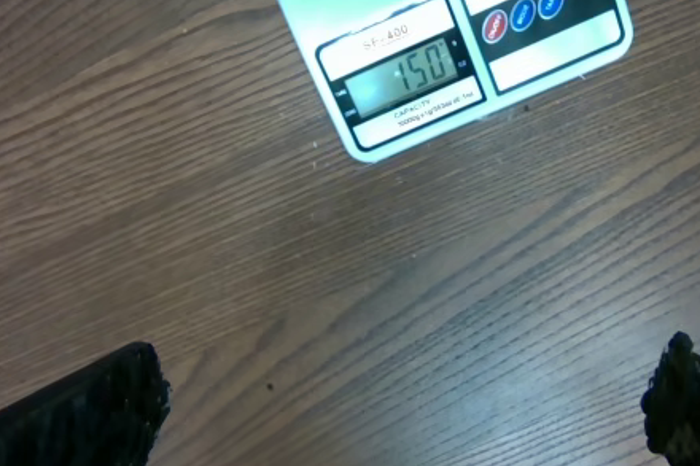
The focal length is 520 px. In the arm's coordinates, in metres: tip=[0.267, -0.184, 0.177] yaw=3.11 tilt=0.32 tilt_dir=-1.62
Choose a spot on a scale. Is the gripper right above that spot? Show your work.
Scale: pixel (452, 0)
Spot straight below the gripper: (414, 205)
Gap right in the picture ≈ 0.017 m
Gap up in the picture ≈ 0.103 m
Picture right, in the arm's axes = (cos(yaw), sin(yaw)) = (cos(3.11), sin(3.11)) = (-1.000, 0.032)
Picture up, in the arm's axes = (-sin(yaw), cos(yaw)) = (-0.032, -1.000)
Move = gap right × picture right + gap up × picture up = 0.017 × (-1.000, 0.032) + 0.103 × (-0.032, -1.000) = (-0.020, -0.102) m
Goal = tip + move = (0.267, -0.184) + (-0.020, -0.102) = (0.247, -0.286) m
Distance to move = √((-0.020)² + (-0.102)²) = 0.104 m
Lined up (within 0.02 m)? 0.104 ≥ 0.02, so no
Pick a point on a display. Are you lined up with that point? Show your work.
Display: pixel (420, 69)
Spot straight below the gripper: (414, 205)
Gap right in the picture ≈ 0.003 m
Gap up in the picture ≈ 0.070 m
Picture right, in the arm's axes = (cos(yaw), sin(yaw)) = (cos(3.11), sin(3.11)) = (-1.000, 0.032)
Picture up, in the arm's axes = (-sin(yaw), cos(yaw)) = (-0.032, -1.000)
Move = gap right × picture right + gap up × picture up = 0.003 × (-1.000, 0.032) + 0.070 × (-0.032, -1.000) = (-0.005, -0.070) m
Goal = tip + move = (0.267, -0.184) + (-0.005, -0.070) = (0.262, -0.254) m
Distance to move = √((-0.005)² + (-0.070)²) = 0.070 m
Lined up (within 0.02 m)? 0.070 ≥ 0.02, so no
